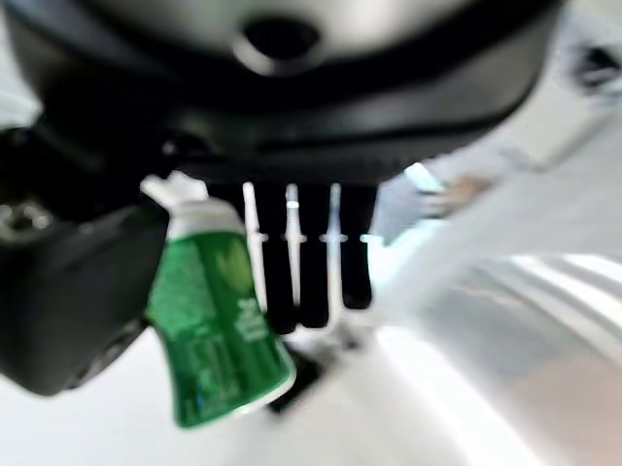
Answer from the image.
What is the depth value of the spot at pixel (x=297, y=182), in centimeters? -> 8.0 cm
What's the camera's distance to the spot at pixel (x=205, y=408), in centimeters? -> 9.1 cm
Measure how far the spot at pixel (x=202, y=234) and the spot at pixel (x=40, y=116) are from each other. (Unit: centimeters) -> 4.9 cm
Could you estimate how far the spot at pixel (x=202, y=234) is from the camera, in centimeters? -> 9.5 cm
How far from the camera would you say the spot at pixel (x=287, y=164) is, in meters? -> 0.067 m
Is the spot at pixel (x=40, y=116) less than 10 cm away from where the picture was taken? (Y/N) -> Y
